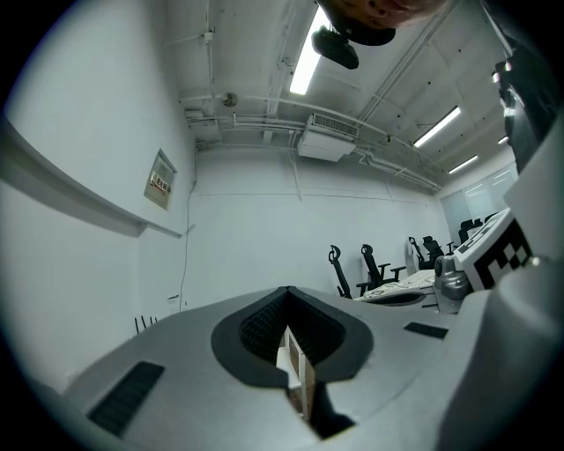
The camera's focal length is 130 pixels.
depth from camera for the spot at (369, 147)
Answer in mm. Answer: 2073 mm
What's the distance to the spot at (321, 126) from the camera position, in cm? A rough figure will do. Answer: 156 cm
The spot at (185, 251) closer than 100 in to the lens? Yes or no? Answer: yes
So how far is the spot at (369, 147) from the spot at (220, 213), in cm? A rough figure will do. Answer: 285 cm
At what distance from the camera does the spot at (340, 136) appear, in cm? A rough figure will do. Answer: 174 cm
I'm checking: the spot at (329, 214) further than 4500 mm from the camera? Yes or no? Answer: no
